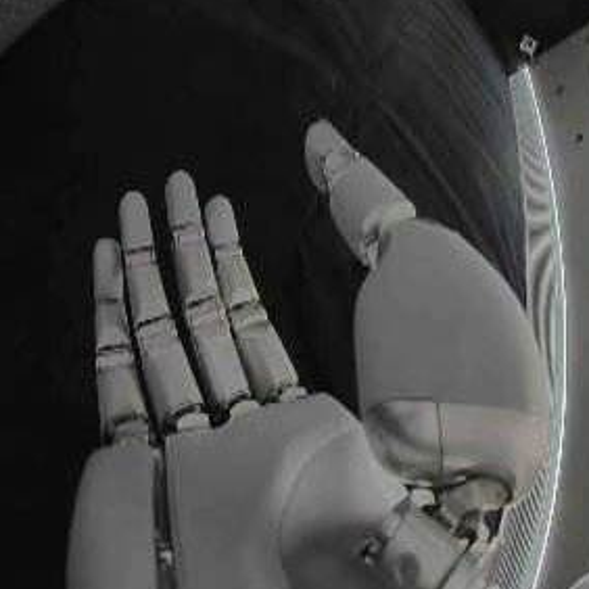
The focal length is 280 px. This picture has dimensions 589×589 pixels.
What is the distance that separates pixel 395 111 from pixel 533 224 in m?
1.460

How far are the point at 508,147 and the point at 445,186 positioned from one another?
3.913 ft

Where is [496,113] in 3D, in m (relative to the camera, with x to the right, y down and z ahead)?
(1.392, -0.940, 1.435)

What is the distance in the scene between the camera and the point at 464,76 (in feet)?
3.896

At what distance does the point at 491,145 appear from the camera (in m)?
1.302

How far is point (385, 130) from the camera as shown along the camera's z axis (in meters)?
0.750

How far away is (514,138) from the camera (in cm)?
165.6

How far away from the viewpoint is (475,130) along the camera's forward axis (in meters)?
1.171

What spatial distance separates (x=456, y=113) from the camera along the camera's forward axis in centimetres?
105.9

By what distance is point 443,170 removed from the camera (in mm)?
937

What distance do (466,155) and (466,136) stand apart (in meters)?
0.102

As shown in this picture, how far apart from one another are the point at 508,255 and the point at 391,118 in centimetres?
99.2

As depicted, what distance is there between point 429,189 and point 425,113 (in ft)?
0.852

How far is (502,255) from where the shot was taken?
3.856 ft

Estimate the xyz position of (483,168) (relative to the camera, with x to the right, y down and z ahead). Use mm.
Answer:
(979, -489, 1176)

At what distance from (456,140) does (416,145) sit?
14.49 inches

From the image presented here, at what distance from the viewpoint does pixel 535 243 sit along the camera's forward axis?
1407 millimetres

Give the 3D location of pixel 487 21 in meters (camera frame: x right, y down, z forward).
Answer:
(1.714, -1.847, 1.583)
